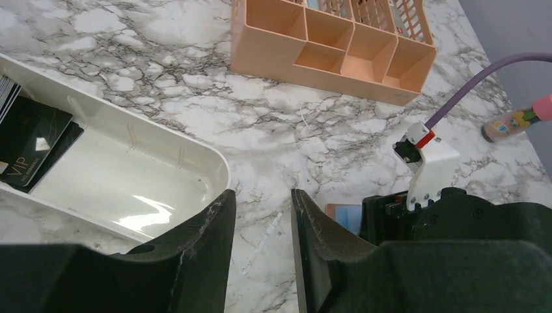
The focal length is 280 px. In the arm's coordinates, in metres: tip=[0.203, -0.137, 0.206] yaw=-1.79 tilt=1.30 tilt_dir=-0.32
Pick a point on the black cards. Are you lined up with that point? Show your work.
Black cards: at (32, 139)
Where the gripper would land, going straight down: (212, 242)
Error right in the picture ≈ -0.189 m
Error up in the picture ≈ 0.089 m
Picture right, in the arm's axes = (cos(yaw), sin(yaw)) = (cos(-1.79), sin(-1.79)) = (-0.217, -0.976)
Picture up, in the arm's axes = (-sin(yaw), cos(yaw)) = (0.976, -0.217)
Move = error right · picture right + error up · picture up = -0.189 · (-0.217, -0.976) + 0.089 · (0.976, -0.217) = (0.128, 0.165) m
New position = tip + move = (0.203, -0.137) + (0.128, 0.165) = (0.331, 0.028) m
Length of the move = √(0.128² + 0.165²) = 0.209 m
Lined up (within 0.02 m)? 0.209 ≥ 0.02, so no
